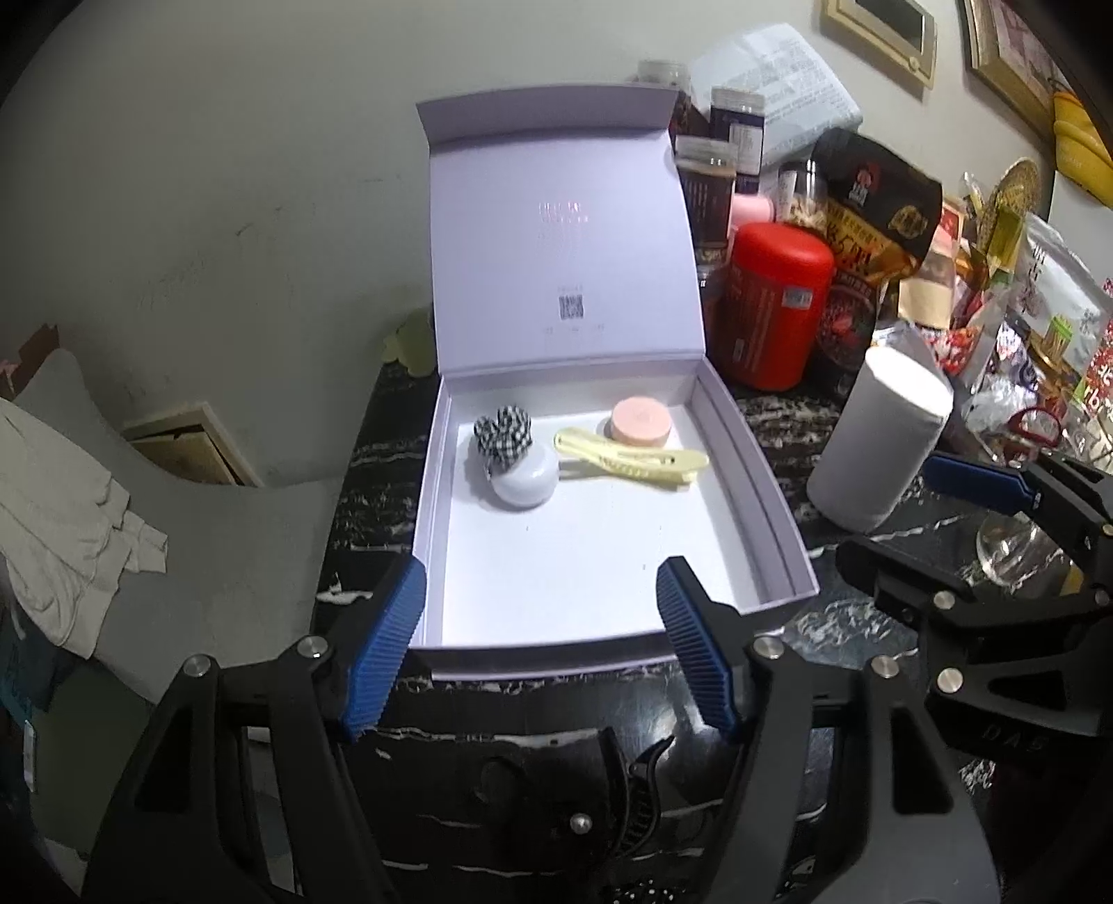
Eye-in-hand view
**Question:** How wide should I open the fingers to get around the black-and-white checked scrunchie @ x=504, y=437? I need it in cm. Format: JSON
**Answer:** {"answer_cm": 3.7}

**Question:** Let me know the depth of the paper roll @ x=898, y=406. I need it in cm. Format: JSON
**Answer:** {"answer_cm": 19.5}

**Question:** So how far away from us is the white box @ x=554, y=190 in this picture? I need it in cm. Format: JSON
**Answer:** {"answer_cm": 31.8}

